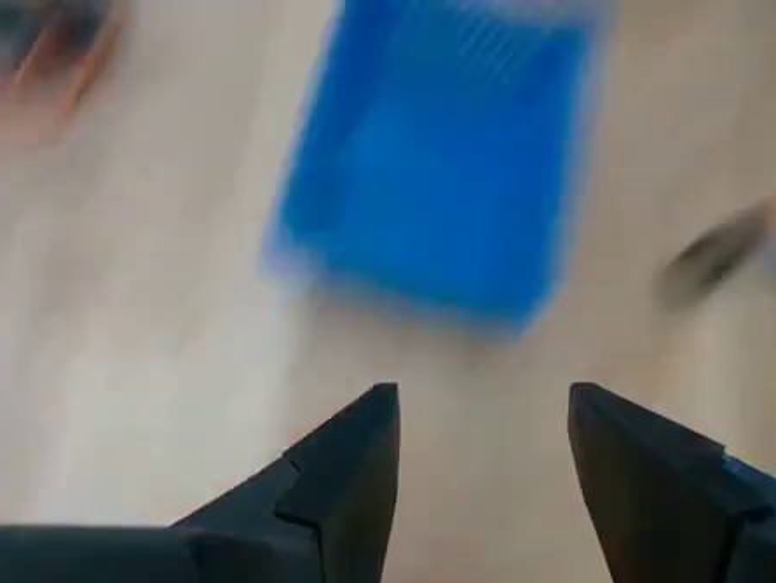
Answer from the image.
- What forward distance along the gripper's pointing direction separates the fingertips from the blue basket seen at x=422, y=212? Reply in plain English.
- 19.5 cm ahead.
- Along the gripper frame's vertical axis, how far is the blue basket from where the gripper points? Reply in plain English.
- Just 0.8 cm up.
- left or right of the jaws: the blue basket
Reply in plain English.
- Confirmed: left.
